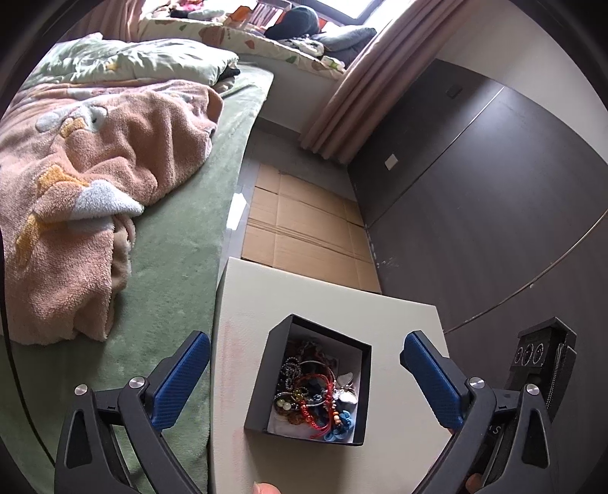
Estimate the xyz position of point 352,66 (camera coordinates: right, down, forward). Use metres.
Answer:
(0.277, -1.179, 1.004)

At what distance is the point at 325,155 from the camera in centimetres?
149.8

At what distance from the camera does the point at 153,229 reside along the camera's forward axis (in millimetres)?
241

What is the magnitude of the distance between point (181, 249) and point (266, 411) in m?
0.202

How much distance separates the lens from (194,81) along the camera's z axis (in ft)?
1.331

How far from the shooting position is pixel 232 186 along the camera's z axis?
1.214 ft

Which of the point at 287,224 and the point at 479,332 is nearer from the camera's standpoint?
the point at 479,332

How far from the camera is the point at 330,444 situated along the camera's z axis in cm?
20.6

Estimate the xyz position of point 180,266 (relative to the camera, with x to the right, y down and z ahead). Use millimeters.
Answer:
(-143, 2, 240)

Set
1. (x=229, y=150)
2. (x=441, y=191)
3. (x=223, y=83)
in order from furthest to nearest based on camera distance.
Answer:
(x=441, y=191) > (x=223, y=83) > (x=229, y=150)

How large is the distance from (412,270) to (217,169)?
0.872 m

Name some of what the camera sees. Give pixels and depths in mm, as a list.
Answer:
- white desk [399,323]: 370 mm
- dark open box [309,380]: 221 mm
- bed [182,236]: 260 mm

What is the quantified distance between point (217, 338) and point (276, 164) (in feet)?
4.075

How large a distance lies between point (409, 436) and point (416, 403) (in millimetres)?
57

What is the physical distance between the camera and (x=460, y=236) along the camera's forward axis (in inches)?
29.74

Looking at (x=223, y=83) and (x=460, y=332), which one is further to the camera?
(x=460, y=332)

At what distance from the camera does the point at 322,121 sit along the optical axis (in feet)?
4.145

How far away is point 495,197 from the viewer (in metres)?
0.624
